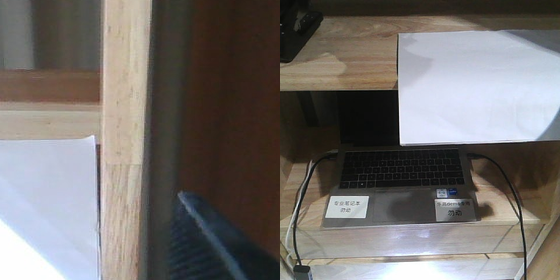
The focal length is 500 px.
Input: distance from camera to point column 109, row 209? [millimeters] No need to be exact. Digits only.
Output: 185
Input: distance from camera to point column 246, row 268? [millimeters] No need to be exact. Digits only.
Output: 90
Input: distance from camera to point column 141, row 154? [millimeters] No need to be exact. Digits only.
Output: 189
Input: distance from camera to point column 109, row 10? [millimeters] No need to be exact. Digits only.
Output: 160
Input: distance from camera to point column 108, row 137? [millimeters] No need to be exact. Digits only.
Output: 184
